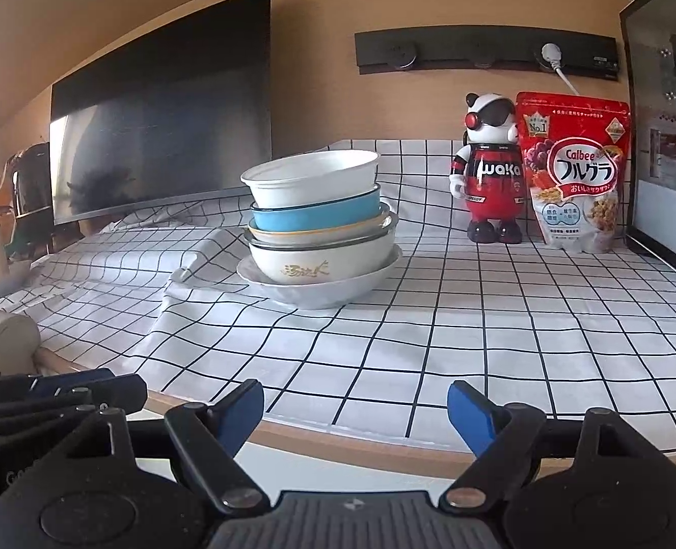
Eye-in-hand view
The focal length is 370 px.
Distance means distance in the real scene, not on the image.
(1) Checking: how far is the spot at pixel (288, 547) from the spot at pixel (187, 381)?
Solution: ~0.27 m
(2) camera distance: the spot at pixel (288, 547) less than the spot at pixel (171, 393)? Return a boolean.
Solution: true
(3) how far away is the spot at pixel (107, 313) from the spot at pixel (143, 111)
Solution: ~0.51 m
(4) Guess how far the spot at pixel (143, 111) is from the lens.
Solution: ~0.71 m
